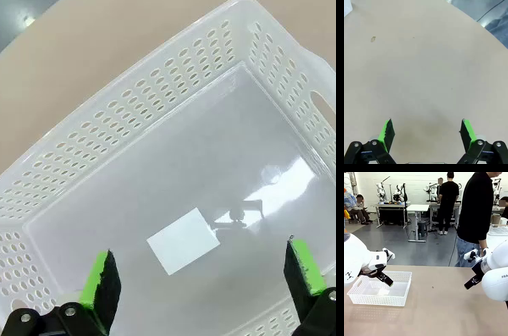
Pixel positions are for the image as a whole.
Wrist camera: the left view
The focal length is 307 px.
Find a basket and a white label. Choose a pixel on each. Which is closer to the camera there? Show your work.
Basket: at (173, 78), depth: about 22.1 cm
White label: at (182, 241), depth: about 24.3 cm
Compare the depths: 22.1 < 24.3
Answer: basket
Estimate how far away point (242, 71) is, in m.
0.25
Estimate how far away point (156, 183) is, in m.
0.25
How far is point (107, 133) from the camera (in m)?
0.23
